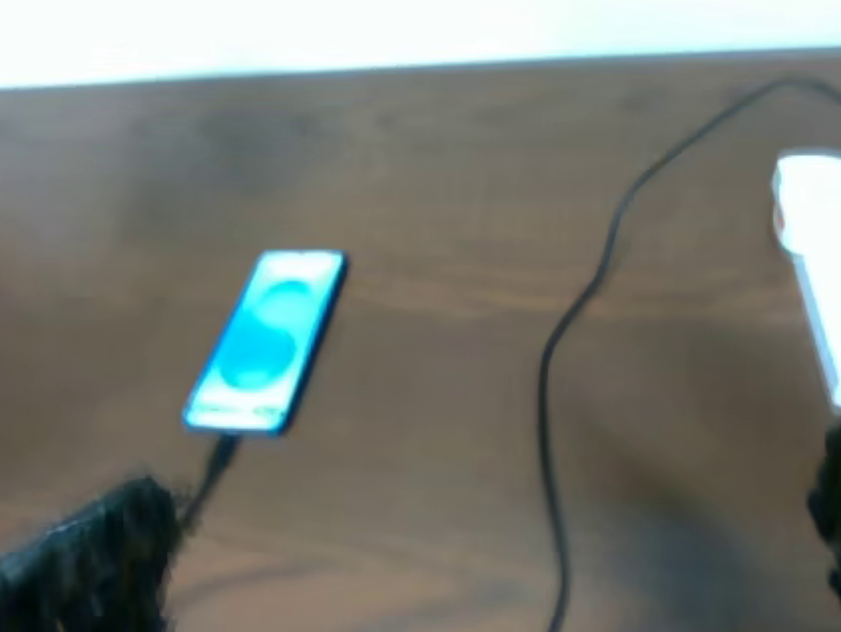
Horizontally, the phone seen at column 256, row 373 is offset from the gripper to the left.
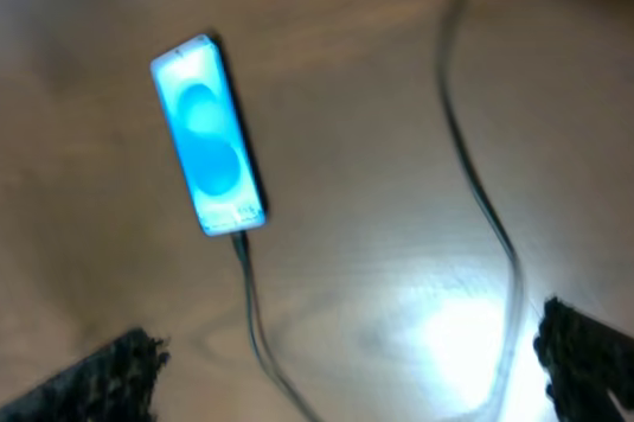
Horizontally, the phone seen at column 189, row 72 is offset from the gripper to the left.
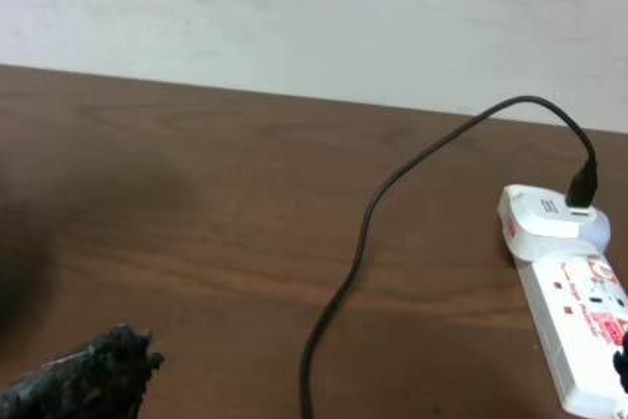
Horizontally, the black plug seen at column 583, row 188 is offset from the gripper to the right.
